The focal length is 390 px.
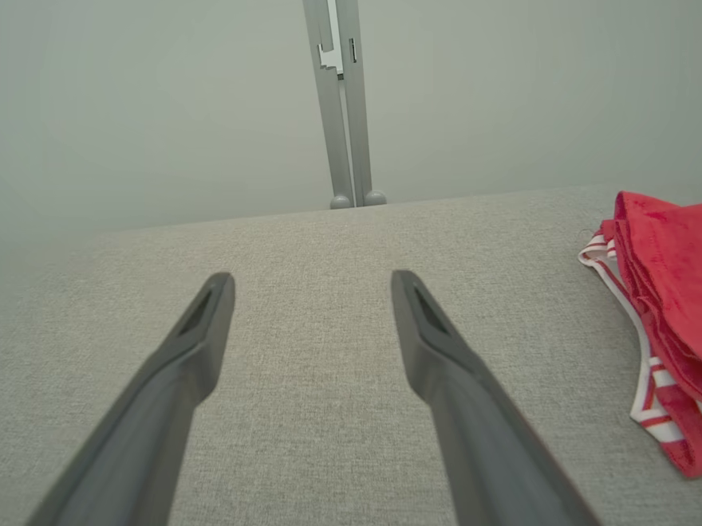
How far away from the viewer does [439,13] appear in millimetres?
576

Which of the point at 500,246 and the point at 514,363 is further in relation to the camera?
the point at 500,246

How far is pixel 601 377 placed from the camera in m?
0.243

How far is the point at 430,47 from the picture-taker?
604mm

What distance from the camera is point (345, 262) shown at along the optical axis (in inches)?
13.82

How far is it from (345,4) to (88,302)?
0.534 meters

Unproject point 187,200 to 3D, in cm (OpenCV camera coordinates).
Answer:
(-33.2, -12.8, 76.2)

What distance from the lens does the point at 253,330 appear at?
0.958 feet

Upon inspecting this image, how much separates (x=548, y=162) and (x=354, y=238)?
0.483 m

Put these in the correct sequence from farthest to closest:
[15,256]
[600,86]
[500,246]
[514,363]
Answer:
[600,86] > [15,256] > [500,246] > [514,363]

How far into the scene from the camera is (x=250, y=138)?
0.688m

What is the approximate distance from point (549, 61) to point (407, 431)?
614 mm

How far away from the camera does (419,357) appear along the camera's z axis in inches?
3.42

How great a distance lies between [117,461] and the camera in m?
0.056

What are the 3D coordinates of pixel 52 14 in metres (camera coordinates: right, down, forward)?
(-0.483, -0.406, 0.552)

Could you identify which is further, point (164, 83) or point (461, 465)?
point (164, 83)

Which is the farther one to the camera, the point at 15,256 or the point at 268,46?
the point at 268,46

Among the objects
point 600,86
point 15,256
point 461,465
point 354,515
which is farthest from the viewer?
point 600,86

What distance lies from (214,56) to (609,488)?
0.691 metres

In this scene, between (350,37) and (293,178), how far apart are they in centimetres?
25.9

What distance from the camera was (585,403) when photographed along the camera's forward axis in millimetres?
231

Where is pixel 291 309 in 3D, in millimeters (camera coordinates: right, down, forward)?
(-47, 36, 306)

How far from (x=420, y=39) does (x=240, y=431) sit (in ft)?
1.959
